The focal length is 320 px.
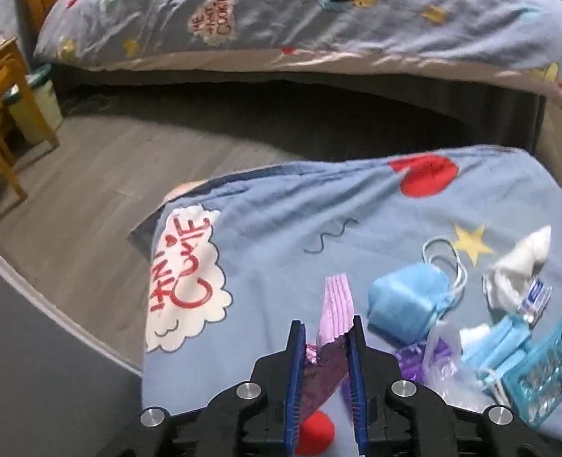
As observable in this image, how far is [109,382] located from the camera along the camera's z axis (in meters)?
0.195

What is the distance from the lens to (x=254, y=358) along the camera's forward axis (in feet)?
0.732

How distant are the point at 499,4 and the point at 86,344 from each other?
28.11 inches

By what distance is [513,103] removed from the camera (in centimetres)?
46.5

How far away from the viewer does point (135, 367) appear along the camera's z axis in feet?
0.751

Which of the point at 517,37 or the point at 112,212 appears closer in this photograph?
the point at 517,37

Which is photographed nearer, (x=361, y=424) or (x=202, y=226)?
(x=361, y=424)

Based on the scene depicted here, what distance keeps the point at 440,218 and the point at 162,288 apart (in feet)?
0.920

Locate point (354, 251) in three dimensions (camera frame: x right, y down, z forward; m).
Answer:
(0.067, 0.021, 0.284)

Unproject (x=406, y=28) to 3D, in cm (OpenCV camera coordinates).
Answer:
(21.9, -38.5, 47.7)

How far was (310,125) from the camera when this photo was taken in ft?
2.714

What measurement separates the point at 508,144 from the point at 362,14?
1.349 feet

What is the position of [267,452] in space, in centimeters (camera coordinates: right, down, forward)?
(-0.5, 5.1, 6.0)

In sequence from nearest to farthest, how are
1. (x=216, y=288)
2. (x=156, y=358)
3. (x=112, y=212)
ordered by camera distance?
1. (x=156, y=358)
2. (x=216, y=288)
3. (x=112, y=212)

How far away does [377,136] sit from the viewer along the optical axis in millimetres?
783

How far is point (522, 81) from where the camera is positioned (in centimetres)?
35.4

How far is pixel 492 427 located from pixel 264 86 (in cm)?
110.0

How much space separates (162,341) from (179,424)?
183mm

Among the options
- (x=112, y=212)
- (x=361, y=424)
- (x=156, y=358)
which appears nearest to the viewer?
(x=361, y=424)

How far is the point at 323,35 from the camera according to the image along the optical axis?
0.573 metres

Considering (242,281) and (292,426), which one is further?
(242,281)

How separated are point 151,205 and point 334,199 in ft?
1.703

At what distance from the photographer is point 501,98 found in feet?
1.545
